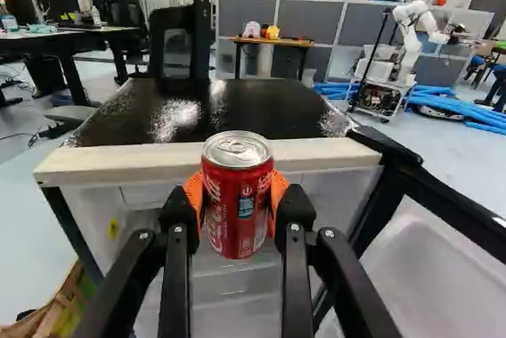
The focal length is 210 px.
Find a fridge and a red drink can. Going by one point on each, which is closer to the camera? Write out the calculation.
Fridge: pixel (210, 280), depth ≈ 54.2 cm
Red drink can: pixel (237, 196), depth ≈ 15.4 cm
Comparison: 15.4 < 54.2
Answer: red drink can
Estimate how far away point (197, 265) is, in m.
0.477
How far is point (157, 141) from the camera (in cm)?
30.2
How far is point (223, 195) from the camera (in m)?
0.155
